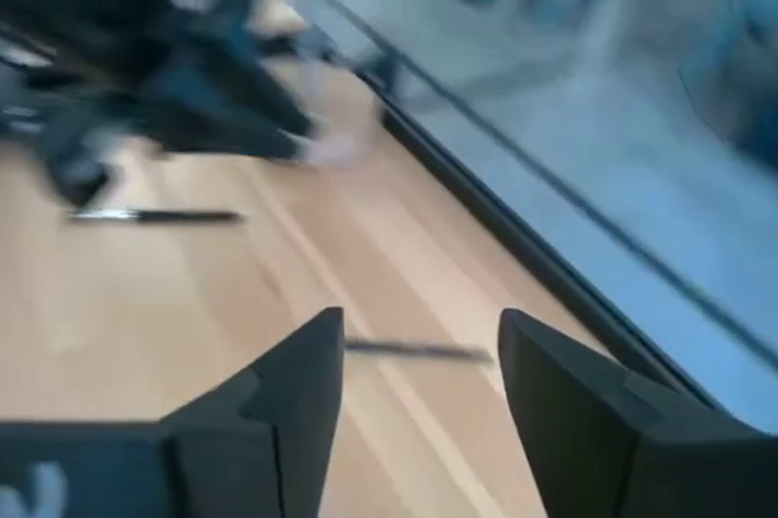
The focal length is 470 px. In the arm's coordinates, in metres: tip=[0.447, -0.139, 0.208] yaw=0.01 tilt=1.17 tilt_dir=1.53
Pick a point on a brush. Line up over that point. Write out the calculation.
Brush: at (401, 348)
Where the gripper would land: below the image
Offset right in the image ≈ 0.025 m
Offset up in the image ≈ 0.134 m
Image right, in the arm's axes = (cos(yaw), sin(yaw)) = (cos(0.01), sin(0.01)) = (1.000, 0.010)
Image up, in the arm's axes = (-sin(yaw), cos(yaw)) = (-0.010, 1.000)
Move = offset right * image right + offset up * image up = 0.025 * (1.000, 0.010) + 0.134 * (-0.010, 1.000) = (0.024, 0.134) m
New position = tip + move = (0.447, -0.139) + (0.024, 0.134) = (0.471, -0.005) m
Distance to move = sqrt(0.024^2 + 0.134^2) = 0.136 m
Lined up before the move (within 0.02 m)? 0.136 >= 0.02, so no
